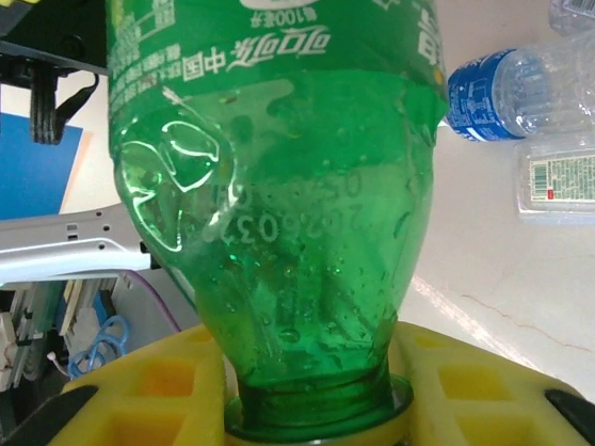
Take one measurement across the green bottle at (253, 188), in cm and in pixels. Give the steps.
Physical size: about 5.5 cm
Opposite edges: (117, 188), (432, 188)
Apparent size = 432 - 117 = 315 px
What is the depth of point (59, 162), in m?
0.639
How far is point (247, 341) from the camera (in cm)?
6.6
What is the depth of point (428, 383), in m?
0.066
